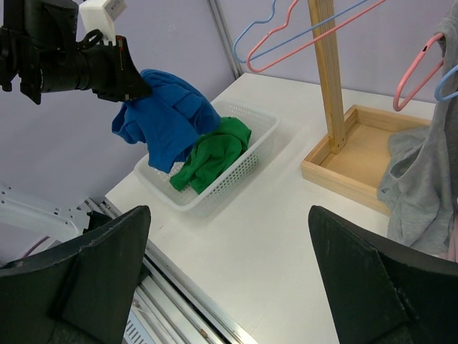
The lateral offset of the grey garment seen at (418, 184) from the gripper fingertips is 27.7 cm right.
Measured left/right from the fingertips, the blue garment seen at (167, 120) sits 11.8 cm left.
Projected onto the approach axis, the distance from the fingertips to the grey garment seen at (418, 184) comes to 16.9 cm.
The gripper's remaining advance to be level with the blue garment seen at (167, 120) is 34.0 cm.
